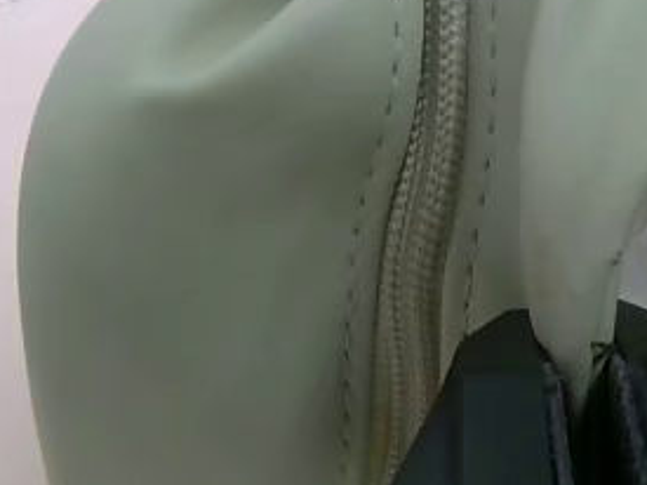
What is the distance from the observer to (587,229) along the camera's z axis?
0.275 ft

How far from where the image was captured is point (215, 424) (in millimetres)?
115

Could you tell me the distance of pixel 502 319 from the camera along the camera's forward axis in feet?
0.307

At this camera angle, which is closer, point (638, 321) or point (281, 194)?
point (638, 321)

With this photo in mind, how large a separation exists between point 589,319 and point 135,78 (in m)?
0.057

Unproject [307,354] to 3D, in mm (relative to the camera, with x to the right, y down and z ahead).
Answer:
(-2, 13, 111)

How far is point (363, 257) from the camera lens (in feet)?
0.350

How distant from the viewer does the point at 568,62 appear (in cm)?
8.9

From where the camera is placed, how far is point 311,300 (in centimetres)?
10.9

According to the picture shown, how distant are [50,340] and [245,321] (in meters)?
0.025

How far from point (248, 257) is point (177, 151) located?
0.55 inches

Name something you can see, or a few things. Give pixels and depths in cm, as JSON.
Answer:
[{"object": "zip", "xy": [419, 168], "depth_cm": 10.3}]

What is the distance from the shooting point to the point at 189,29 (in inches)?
4.31

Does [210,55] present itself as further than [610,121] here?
Yes

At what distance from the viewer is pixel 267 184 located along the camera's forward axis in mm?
106

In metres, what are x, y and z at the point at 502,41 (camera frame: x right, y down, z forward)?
(0.019, -0.021, 0.097)
